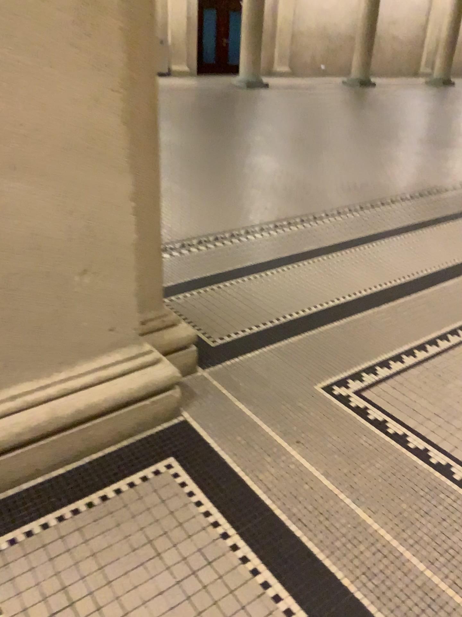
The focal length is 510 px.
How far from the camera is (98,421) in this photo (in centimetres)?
151

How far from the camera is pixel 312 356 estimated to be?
6.76ft

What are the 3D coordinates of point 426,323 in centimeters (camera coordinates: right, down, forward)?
(89, 10, 234)

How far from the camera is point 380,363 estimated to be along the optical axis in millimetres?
2023

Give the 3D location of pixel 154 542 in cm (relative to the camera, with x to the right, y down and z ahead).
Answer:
(-19, 59, 127)

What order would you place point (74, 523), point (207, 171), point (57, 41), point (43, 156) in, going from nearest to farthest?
point (57, 41) → point (43, 156) → point (74, 523) → point (207, 171)

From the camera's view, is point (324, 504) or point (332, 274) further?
point (332, 274)

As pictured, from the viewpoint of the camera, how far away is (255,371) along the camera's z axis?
6.38ft

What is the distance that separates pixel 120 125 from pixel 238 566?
43.9 inches

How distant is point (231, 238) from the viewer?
326 centimetres

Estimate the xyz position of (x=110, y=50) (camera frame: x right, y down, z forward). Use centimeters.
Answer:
(-28, -59, 121)

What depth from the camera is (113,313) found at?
150 centimetres

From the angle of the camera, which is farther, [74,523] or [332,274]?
[332,274]

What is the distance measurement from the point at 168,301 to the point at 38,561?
1.36 m

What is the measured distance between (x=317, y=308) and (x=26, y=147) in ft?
5.20

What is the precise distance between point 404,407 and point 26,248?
4.34 feet

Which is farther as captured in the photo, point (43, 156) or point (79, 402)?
point (79, 402)

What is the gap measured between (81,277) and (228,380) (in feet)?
2.39

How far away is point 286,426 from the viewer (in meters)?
1.67

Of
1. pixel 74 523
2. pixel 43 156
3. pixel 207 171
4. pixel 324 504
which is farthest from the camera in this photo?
pixel 207 171

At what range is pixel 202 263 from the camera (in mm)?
2867

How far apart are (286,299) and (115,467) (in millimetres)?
1291

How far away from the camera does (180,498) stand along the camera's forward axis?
1388 mm
